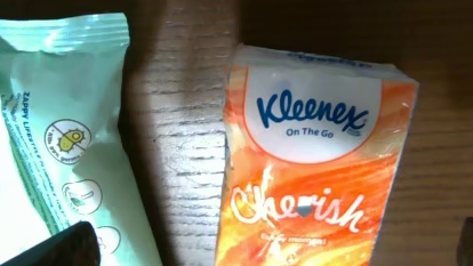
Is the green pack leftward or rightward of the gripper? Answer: Left, no doubt.
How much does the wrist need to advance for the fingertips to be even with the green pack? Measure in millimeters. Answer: 21 mm.
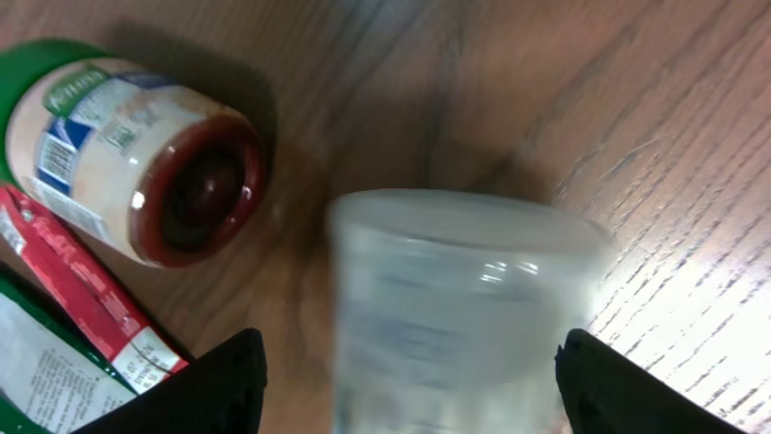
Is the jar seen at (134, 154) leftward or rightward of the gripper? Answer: Left, no doubt.
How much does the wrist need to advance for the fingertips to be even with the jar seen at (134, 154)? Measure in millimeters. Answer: 49 mm.
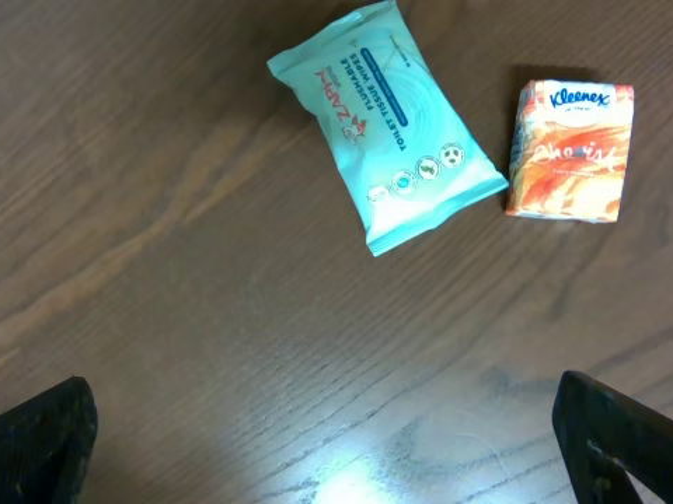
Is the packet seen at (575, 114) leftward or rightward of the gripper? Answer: Right, no doubt.
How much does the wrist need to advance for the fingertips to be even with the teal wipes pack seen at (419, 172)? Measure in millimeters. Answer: 175 mm.
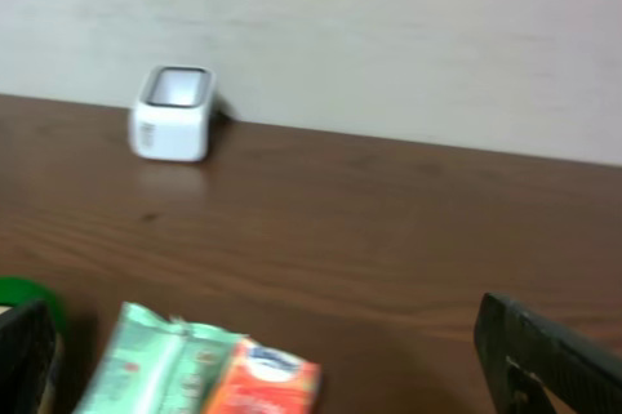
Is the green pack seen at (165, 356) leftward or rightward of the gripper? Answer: Left, no doubt.
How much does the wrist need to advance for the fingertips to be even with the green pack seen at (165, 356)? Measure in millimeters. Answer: 109 mm.
